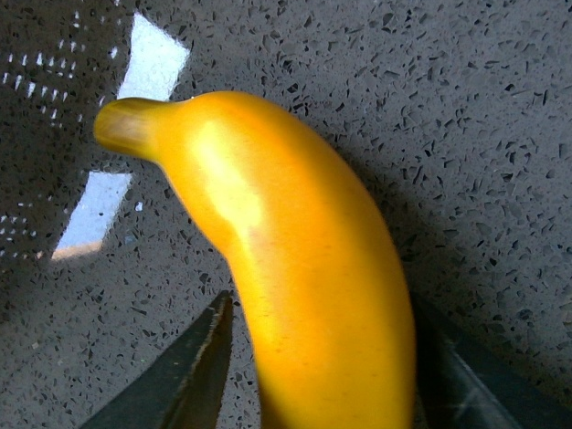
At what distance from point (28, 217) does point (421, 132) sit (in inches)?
5.24

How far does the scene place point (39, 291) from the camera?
129 mm

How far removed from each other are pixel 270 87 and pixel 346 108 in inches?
0.91

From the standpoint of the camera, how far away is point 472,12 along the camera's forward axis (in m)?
0.092

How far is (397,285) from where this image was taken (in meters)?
0.074

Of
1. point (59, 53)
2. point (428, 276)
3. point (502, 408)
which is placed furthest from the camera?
point (59, 53)

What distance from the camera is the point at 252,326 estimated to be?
0.249 ft

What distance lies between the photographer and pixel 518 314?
0.093m

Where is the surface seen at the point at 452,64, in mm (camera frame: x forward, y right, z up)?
(94, 43, 39)

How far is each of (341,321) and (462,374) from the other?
26 mm

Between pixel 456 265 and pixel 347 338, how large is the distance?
0.045m

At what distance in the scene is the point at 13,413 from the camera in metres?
0.135

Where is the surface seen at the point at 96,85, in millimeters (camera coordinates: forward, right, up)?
(119, -62, 42)

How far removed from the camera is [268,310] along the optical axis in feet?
0.238

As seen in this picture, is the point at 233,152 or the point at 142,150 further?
the point at 142,150

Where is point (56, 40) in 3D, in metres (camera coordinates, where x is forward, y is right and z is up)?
(0.121, -0.077, 0.058)

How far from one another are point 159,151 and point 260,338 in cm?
5.3

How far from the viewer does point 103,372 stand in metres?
0.125

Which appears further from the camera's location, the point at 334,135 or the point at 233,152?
the point at 334,135

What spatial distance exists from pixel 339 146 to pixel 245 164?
37 millimetres

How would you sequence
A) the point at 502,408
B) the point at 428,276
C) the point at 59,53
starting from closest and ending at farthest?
the point at 502,408, the point at 428,276, the point at 59,53

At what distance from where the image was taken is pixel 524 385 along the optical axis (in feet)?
0.213

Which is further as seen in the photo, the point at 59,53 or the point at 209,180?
the point at 59,53
